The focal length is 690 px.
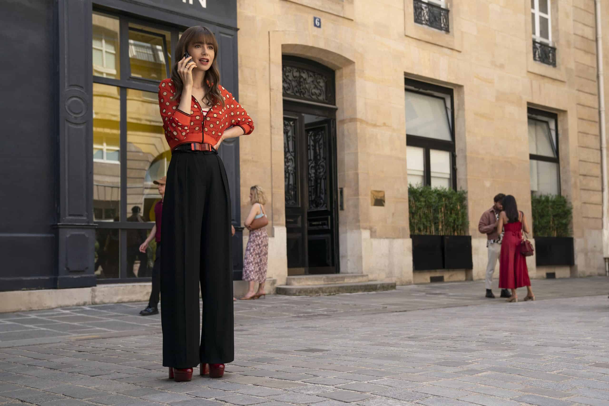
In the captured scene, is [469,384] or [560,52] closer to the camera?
[469,384]

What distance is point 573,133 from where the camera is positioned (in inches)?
730

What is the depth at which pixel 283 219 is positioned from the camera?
39.6 ft

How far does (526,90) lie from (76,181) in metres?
12.0

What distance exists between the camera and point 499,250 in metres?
10.9

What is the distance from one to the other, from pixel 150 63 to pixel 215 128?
23.4 ft

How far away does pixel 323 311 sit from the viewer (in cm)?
876

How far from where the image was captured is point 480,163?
51.9 ft

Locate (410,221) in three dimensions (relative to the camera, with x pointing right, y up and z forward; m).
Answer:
(2.19, -0.39, 14.41)

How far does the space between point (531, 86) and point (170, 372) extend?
605 inches

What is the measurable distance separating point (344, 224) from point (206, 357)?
9.62m

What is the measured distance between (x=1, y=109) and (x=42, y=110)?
506 mm

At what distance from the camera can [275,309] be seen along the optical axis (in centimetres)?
897

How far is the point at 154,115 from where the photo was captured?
10812mm

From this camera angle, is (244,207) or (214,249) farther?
(244,207)

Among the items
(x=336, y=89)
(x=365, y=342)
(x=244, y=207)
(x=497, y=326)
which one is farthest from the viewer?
(x=336, y=89)

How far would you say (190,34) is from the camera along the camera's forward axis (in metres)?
4.02

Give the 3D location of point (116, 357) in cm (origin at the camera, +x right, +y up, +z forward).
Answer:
(-135, -111, 500)

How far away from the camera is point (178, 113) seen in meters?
3.99

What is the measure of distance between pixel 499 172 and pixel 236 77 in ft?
25.4

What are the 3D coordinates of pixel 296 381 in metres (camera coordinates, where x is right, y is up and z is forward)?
(-0.04, -0.98, 3.79)

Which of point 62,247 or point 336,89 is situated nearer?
point 62,247

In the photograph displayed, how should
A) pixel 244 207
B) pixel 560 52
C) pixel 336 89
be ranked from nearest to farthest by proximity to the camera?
pixel 244 207
pixel 336 89
pixel 560 52
